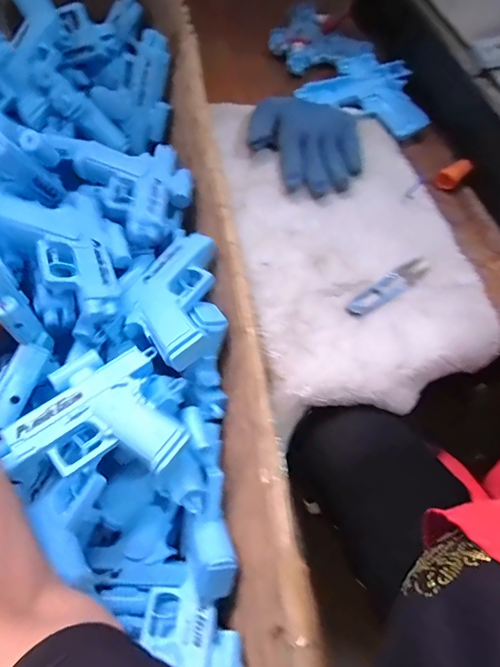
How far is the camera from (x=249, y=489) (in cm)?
37.8

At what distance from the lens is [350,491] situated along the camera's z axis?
0.436 meters

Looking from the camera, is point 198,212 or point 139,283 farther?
point 198,212

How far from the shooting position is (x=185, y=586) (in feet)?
1.300

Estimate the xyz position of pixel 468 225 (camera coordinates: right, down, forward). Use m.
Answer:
(0.240, -0.119, 0.463)

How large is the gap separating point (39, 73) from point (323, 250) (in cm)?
39.4

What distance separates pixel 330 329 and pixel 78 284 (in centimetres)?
23.9

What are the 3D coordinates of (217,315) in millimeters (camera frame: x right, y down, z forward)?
(-33, -18, 423)

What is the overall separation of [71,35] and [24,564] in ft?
2.106

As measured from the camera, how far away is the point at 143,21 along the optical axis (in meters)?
0.562

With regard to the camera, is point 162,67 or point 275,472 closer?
point 275,472

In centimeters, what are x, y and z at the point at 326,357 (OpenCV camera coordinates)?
(7.0, 2.2, 38.6)

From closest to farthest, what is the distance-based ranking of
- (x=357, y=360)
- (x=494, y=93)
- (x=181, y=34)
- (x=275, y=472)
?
(x=275, y=472), (x=357, y=360), (x=494, y=93), (x=181, y=34)

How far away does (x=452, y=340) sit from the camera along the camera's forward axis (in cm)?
39.8

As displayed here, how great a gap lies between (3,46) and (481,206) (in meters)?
0.594

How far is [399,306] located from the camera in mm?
416

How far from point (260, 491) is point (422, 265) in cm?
27.3

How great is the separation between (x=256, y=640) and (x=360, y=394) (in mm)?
227

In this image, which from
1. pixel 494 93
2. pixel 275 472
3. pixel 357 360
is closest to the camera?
pixel 275 472

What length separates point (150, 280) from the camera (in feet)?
1.412

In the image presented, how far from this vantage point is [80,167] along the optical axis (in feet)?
1.570

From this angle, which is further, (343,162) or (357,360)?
(343,162)

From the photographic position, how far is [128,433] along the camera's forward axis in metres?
0.354
